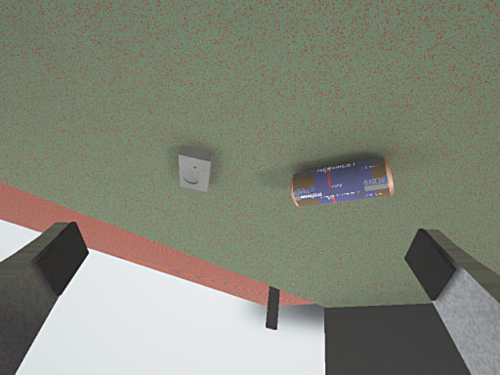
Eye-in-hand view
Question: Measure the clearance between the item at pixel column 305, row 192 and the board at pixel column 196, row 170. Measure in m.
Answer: 0.12

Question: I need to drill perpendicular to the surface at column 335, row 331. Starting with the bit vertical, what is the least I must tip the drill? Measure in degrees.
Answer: 90

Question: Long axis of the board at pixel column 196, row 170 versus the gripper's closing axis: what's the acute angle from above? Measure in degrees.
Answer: 81

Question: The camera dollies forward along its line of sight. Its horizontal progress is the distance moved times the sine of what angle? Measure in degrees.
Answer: 57

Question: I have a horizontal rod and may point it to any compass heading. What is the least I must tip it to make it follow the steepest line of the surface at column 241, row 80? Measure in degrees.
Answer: 0

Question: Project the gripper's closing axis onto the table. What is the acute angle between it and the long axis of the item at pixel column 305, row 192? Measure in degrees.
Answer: 29

